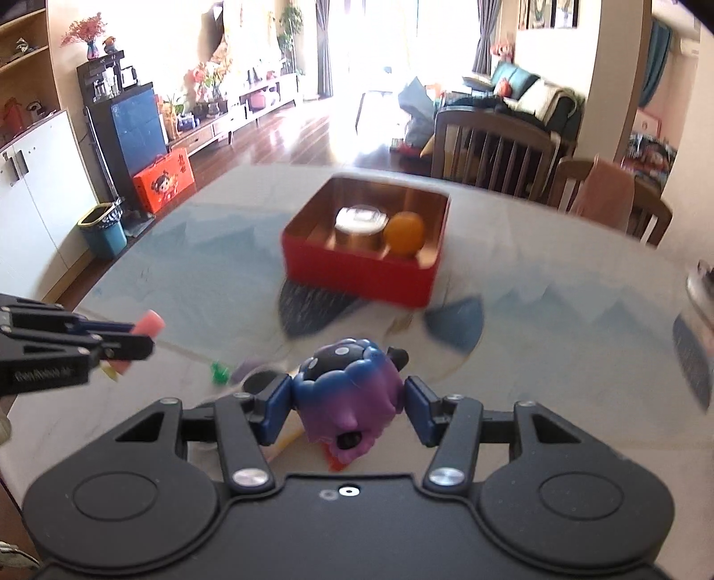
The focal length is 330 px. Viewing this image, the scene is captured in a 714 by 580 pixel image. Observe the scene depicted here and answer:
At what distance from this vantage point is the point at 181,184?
214.3cm

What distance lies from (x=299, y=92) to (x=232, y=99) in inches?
57.24

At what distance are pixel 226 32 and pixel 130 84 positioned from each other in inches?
56.24

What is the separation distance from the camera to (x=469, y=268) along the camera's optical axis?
0.43 metres

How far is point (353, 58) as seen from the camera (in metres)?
3.85

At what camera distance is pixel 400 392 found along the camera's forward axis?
128mm

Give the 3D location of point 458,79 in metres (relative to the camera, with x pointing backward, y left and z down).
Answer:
(-3.246, -1.316, -2.779)

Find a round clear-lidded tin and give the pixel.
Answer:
(359,221)

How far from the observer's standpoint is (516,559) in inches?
1.35

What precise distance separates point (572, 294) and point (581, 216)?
63.0cm

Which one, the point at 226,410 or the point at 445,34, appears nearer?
the point at 226,410

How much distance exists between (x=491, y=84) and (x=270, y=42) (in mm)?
2716

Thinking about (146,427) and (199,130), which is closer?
(146,427)

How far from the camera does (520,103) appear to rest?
191.8cm

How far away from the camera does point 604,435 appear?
254mm

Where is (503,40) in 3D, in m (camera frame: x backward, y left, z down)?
(-2.949, -1.971, -3.437)

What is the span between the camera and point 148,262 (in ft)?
1.46

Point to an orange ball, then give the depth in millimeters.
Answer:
[404, 234], 396 millimeters

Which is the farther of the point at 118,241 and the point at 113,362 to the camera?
the point at 118,241
